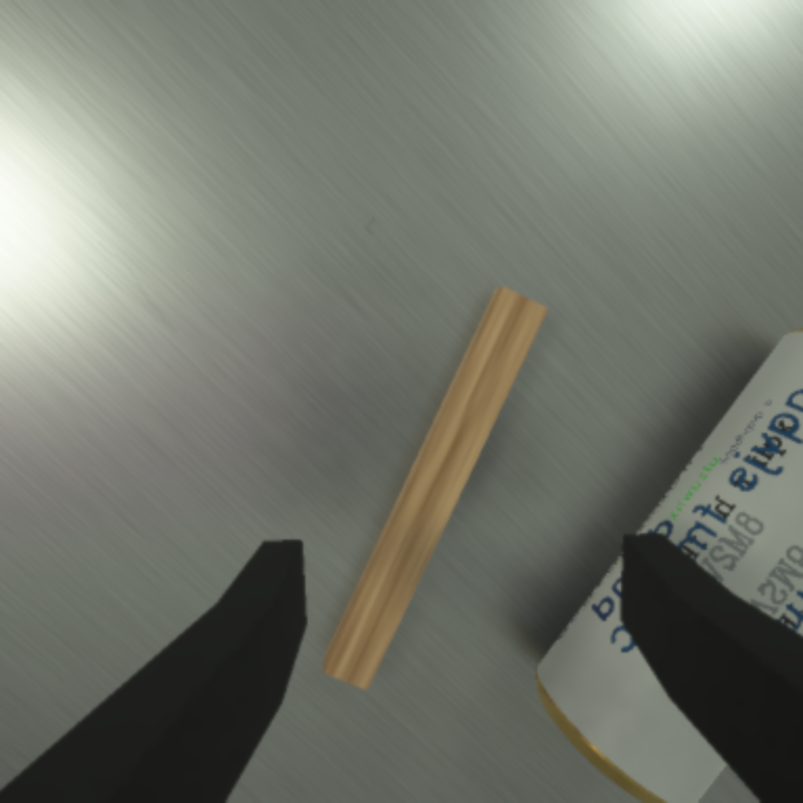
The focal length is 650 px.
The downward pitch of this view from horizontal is 83°.
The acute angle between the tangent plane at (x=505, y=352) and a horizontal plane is 0°.
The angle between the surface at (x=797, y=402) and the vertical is 29°.
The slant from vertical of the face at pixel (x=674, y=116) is 90°.
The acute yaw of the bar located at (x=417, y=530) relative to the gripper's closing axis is 64°.
